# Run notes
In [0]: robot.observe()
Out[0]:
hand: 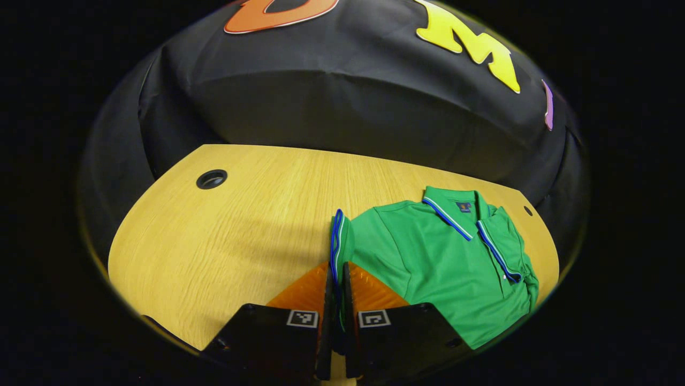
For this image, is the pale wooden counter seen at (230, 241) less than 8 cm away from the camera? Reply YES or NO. NO
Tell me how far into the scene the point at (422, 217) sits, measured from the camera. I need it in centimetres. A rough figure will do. approximately 21 cm
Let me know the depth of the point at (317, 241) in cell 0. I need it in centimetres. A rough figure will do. approximately 15 cm
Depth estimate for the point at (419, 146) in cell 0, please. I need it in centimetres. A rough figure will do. approximately 31 cm
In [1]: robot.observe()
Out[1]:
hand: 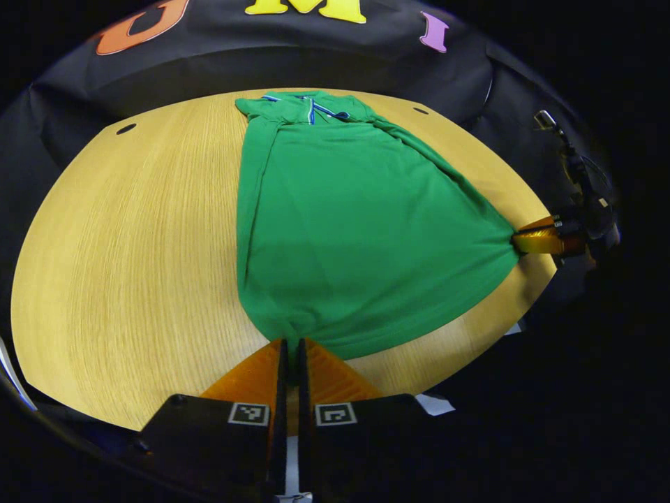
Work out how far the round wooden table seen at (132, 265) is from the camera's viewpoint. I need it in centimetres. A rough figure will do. approximately 13 cm
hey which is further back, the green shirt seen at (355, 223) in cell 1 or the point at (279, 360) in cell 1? the green shirt seen at (355, 223) in cell 1
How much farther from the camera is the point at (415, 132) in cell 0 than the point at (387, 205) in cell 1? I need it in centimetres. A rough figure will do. 7 cm
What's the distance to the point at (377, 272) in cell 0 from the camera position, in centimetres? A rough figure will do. approximately 14 cm
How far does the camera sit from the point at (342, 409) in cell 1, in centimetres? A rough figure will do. approximately 6 cm
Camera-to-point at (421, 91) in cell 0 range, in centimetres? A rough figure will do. approximately 23 cm
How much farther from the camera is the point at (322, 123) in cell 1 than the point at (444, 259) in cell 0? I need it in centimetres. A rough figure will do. 15 cm
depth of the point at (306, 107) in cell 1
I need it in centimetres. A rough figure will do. approximately 34 cm
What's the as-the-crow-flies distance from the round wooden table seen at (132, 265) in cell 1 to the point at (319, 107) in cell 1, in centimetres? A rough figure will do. approximately 42 cm
